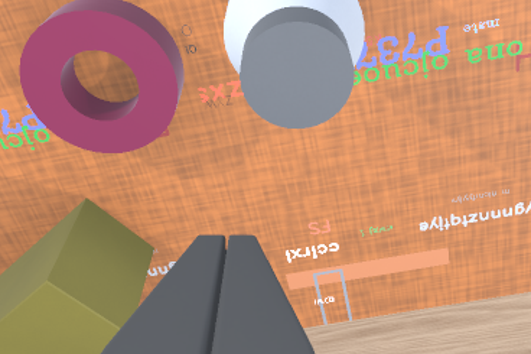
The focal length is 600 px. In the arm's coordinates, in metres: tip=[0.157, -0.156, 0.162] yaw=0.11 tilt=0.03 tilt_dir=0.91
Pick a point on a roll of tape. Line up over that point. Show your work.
Roll of tape: pixel (82, 107)
Spot straight below the gripper: (247, 72)
Offset right in the image ~ -0.078 m
Offset up in the image ~ -0.056 m
Image right, in the arm's axes = (cos(yaw), sin(yaw)) = (cos(0.11), sin(0.11)) = (0.994, 0.110)
Image up, in the arm's axes = (-sin(yaw), cos(yaw)) = (-0.110, 0.994)
Move = offset right * image right + offset up * image up = -0.078 * (0.994, 0.110) + (-0.056) * (-0.110, 0.994) = (-0.071, -0.064) m
New position = tip + move = (0.157, -0.156) + (-0.071, -0.064) = (0.086, -0.220) m
Distance to move = sqrt((-0.071)**2 + (-0.064)**2) = 0.096 m
Lined up already (within 0.02 m)? 0.096 >= 0.02, so no
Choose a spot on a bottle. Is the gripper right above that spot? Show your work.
Bottle: pixel (293, 25)
Spot straight below the gripper: (247, 72)
Offset right in the image ~ 0.012 m
Offset up in the image ~ 0.012 m
Image right, in the arm's axes = (cos(yaw), sin(yaw)) = (cos(0.11), sin(0.11)) = (0.994, 0.110)
Image up, in the arm's axes = (-sin(yaw), cos(yaw)) = (-0.110, 0.994)
Move = offset right * image right + offset up * image up = 0.012 * (0.994, 0.110) + 0.012 * (-0.110, 0.994) = (0.011, 0.013) m
New position = tip + move = (0.157, -0.156) + (0.011, 0.013) = (0.168, -0.143) m
Distance to move = sqrt(0.011**2 + 0.013**2) = 0.017 m
Lined up (within 0.02 m)? 0.017 < 0.02, so yes
